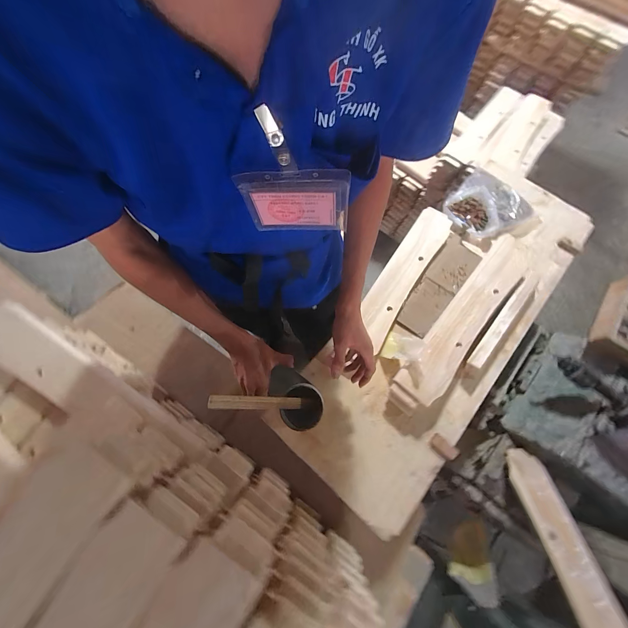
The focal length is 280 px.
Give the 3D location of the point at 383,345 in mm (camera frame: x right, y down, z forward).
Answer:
(154, 71, 623)

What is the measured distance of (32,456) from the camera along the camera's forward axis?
0.47 metres

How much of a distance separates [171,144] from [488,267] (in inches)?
26.14

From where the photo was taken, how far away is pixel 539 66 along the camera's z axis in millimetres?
1102

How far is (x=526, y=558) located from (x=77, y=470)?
1.64 metres

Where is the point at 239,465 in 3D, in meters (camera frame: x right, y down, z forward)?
(-0.131, 0.267, 0.492)

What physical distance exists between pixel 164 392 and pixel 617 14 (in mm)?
1855

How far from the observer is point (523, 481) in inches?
24.05

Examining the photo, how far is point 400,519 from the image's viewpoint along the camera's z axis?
0.53 m

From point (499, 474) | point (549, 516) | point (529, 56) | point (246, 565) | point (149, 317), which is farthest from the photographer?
point (529, 56)

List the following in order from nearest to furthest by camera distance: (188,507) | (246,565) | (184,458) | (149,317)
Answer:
(246,565), (188,507), (184,458), (149,317)

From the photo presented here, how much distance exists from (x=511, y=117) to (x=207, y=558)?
1.49 meters

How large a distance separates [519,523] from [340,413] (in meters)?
0.48

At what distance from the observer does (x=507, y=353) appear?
64.6 centimetres

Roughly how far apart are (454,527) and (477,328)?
25.44 inches

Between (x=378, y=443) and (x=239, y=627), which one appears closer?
(x=239, y=627)

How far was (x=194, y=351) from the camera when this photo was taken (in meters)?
0.72

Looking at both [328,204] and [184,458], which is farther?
[184,458]

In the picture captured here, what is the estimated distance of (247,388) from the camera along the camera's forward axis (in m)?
0.50

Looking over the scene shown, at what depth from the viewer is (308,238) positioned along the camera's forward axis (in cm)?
38.8

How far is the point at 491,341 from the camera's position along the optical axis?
607 millimetres

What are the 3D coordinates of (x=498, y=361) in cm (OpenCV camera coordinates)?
(42.3, 10.8, 64.1)

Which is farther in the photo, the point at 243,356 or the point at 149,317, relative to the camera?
the point at 149,317
